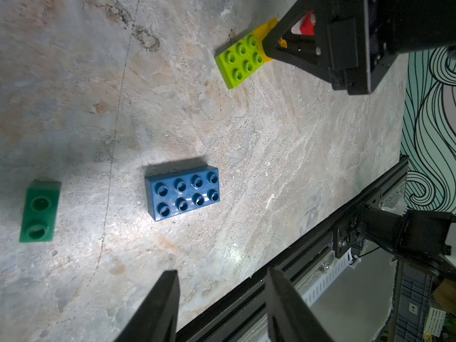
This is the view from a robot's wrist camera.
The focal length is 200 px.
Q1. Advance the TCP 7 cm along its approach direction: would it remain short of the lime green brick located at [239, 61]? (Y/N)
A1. Y

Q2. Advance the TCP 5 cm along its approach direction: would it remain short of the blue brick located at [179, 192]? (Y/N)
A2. Y

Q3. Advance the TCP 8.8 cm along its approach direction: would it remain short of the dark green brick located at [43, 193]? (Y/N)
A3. N

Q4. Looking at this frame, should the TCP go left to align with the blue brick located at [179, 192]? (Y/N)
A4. Y

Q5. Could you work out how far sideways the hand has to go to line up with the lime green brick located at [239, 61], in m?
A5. 0.02 right

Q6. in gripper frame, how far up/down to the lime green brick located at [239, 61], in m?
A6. 0.08 up

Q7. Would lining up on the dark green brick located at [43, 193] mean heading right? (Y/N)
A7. N

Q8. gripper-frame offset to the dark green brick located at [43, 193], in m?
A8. 0.11 left, 0.02 up, 0.04 forward

